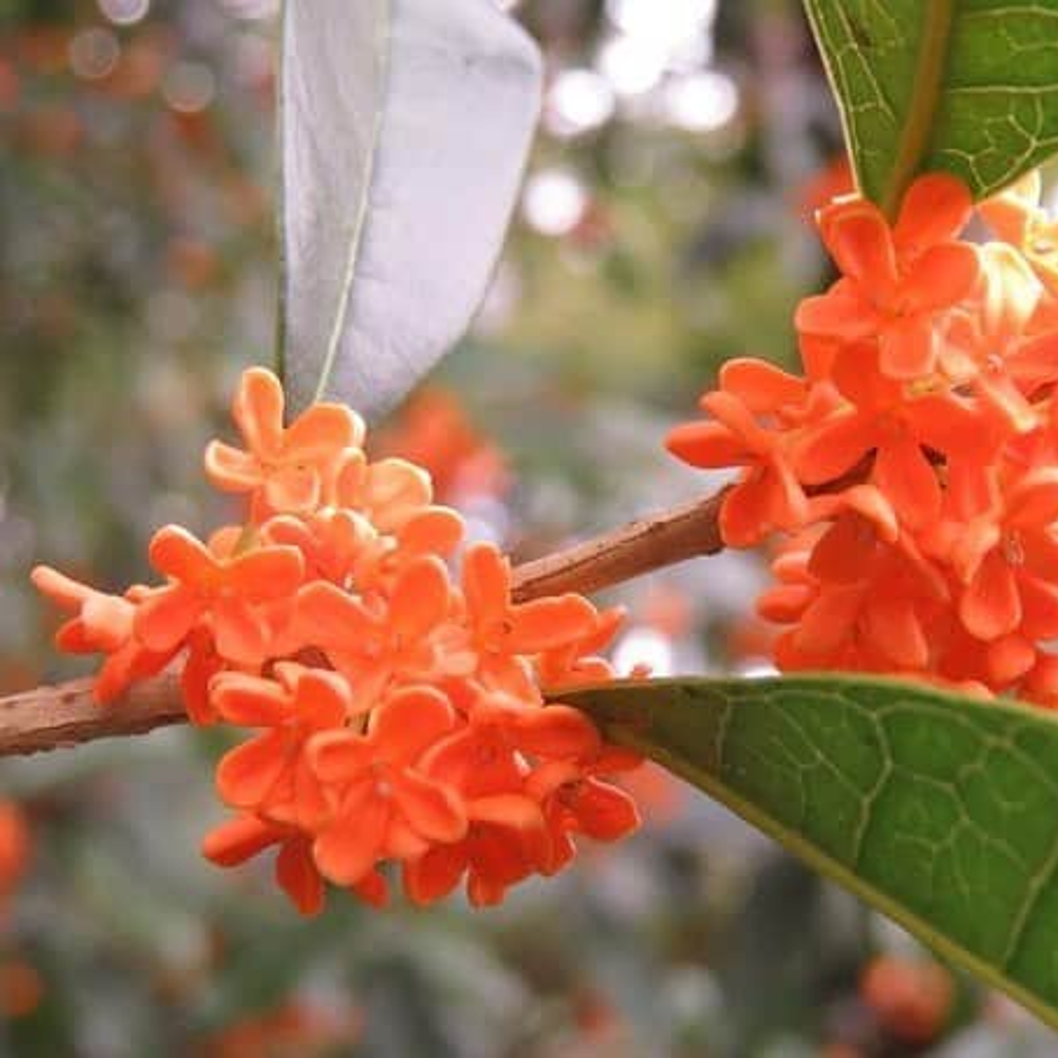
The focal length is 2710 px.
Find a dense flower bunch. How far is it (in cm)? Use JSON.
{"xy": [364, 672], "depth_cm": 14.2}
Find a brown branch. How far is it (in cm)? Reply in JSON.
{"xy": [625, 551], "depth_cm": 14.7}
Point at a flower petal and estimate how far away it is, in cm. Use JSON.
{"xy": [353, 837], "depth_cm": 13.9}
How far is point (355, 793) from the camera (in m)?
0.140
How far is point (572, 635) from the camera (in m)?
0.144
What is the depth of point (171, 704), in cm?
14.6
